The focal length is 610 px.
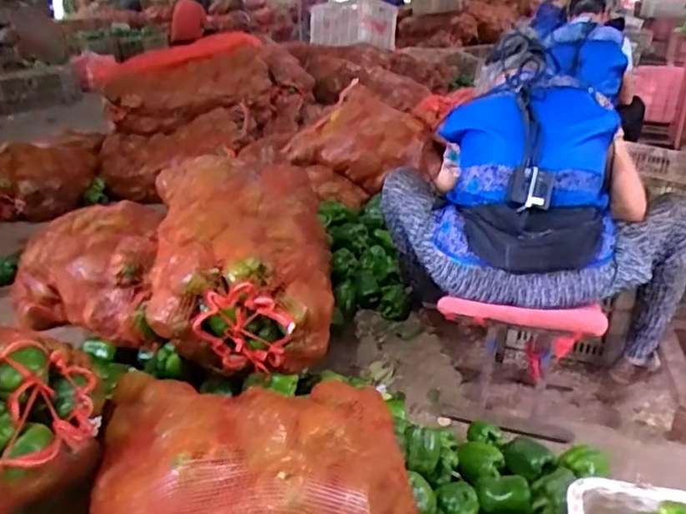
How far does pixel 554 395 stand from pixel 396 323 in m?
0.577

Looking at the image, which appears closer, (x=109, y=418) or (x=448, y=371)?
(x=109, y=418)

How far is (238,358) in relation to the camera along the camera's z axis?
1.472 m

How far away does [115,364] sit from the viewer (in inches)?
87.90

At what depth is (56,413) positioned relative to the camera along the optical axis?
3.644ft

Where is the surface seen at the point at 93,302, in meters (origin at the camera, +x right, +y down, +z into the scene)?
(-0.884, 0.161, 2.188)

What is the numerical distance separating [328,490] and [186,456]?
0.200 meters

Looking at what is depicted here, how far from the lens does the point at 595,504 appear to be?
0.716m

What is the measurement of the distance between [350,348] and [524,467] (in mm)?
852

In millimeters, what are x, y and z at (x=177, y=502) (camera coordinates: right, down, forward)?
(-221, 329, 823)

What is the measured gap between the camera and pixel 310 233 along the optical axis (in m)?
1.603

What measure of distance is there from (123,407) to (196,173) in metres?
0.738

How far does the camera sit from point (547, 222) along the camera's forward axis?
139.7 centimetres

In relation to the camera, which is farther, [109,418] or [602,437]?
[602,437]

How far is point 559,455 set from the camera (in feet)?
4.236

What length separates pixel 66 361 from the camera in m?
1.214

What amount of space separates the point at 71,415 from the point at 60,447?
0.315ft

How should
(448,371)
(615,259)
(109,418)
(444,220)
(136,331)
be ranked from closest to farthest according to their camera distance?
(109,418)
(444,220)
(615,259)
(448,371)
(136,331)

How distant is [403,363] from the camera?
1.826m

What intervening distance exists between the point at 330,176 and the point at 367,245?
0.426 m

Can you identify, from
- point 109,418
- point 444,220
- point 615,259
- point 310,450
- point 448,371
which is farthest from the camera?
point 448,371

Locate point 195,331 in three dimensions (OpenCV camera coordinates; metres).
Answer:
(-0.342, 0.172, 1.427)

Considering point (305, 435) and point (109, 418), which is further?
point (109, 418)
